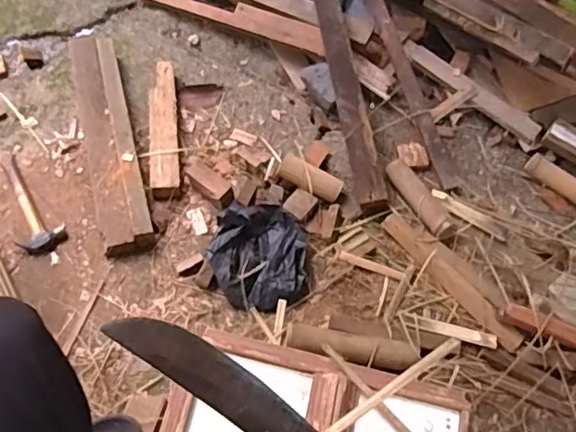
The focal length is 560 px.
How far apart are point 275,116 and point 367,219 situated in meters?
0.334

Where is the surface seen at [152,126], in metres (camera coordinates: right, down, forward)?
(-0.297, -0.196, 1.227)

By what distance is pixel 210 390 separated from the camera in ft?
1.150

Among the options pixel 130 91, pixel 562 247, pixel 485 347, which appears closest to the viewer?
pixel 485 347

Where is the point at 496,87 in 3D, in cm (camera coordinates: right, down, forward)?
(50.0, -30.8, 135.1)

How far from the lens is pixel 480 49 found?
1.340 metres

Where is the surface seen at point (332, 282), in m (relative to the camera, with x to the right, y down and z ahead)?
(0.088, 0.132, 1.119)

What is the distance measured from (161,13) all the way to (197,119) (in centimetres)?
38.0

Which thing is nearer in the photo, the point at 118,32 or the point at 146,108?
the point at 146,108

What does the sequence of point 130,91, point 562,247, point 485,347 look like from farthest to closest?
point 130,91
point 562,247
point 485,347

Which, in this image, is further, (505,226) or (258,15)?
(258,15)

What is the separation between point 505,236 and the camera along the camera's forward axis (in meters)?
1.179

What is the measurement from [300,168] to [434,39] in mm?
528

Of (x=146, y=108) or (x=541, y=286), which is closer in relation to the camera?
(x=541, y=286)

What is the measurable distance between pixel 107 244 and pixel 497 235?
2.564ft

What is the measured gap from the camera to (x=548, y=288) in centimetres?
111.5

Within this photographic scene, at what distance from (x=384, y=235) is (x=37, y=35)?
1.010m

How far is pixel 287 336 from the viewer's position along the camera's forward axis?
1.018 metres

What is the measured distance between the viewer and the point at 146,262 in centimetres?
111.0

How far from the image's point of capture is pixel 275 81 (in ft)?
4.526

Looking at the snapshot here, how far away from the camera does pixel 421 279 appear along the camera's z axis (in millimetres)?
1112

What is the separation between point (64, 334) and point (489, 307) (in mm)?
799

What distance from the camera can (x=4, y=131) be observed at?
1233mm
